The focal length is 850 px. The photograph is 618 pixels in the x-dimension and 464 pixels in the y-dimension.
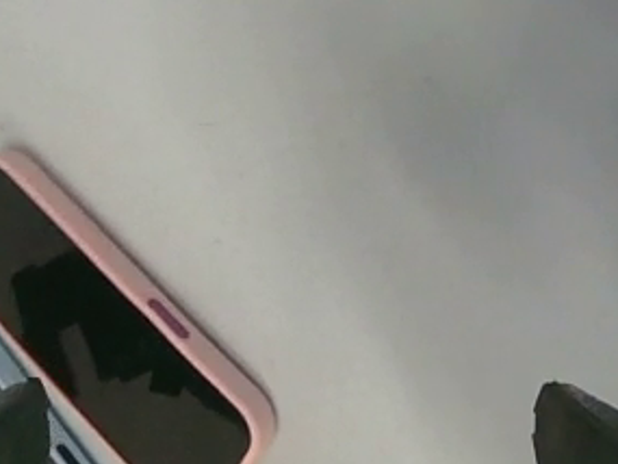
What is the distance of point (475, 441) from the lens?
0.238 meters

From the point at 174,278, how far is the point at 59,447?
11.3 cm

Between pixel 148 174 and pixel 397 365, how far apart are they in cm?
10.4

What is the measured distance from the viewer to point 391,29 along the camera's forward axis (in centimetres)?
21.8

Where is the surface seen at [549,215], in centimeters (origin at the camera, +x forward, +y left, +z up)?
(20.7, -5.8, 0.4)

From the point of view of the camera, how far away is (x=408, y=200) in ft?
0.749

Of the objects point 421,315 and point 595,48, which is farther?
point 421,315

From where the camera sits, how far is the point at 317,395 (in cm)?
26.8

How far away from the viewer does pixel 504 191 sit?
0.695 ft

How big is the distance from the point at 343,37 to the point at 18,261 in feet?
0.538

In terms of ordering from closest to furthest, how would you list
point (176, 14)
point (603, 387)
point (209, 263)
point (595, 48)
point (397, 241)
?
point (595, 48) < point (603, 387) < point (397, 241) < point (176, 14) < point (209, 263)

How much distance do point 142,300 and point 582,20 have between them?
16.6cm

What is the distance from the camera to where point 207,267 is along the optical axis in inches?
11.00

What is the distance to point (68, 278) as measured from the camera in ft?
1.002

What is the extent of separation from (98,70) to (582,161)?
0.161 meters

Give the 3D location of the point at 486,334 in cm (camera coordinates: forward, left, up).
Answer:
(22.6, -4.7, -2.8)

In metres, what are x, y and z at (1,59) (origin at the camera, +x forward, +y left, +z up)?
(0.310, 0.111, 0.062)

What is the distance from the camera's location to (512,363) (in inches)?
8.80

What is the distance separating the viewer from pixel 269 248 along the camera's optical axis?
0.262 meters

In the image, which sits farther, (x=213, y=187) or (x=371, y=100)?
(x=213, y=187)

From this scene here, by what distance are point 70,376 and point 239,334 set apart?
0.280 feet

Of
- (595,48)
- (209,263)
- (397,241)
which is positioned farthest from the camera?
(209,263)

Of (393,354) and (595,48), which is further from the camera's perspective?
(393,354)
